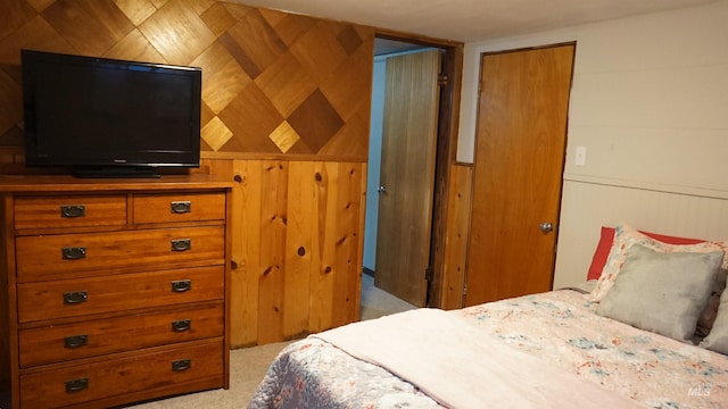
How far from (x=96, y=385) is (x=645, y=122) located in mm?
3093

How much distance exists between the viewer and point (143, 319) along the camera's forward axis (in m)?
2.55

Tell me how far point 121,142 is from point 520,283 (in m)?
2.62

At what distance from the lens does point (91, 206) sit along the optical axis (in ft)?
7.77

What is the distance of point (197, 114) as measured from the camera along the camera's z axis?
2.82m

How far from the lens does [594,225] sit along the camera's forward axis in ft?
10.1

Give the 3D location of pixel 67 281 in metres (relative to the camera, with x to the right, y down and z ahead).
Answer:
(-1.34, 0.35, 2.35)

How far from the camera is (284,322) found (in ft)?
11.4

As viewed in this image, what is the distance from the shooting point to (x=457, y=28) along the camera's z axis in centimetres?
349

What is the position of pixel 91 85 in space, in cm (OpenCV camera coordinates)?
(-132, -58, 253)

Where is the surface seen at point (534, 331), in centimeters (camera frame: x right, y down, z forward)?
(68, 51, 210)

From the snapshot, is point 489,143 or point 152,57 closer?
point 152,57

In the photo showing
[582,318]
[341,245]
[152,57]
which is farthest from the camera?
[341,245]

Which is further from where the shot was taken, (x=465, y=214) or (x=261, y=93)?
(x=465, y=214)

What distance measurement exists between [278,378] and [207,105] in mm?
1762

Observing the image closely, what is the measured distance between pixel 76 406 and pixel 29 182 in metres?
1.06

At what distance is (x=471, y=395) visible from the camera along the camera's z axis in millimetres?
1486

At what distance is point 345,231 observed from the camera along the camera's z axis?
12.0 feet

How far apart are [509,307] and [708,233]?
43.2 inches

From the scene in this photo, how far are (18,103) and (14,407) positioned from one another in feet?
4.69

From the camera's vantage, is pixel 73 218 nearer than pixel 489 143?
Yes

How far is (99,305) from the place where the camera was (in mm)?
2434

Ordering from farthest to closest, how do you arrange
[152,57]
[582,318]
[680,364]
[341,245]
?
[341,245]
[152,57]
[582,318]
[680,364]
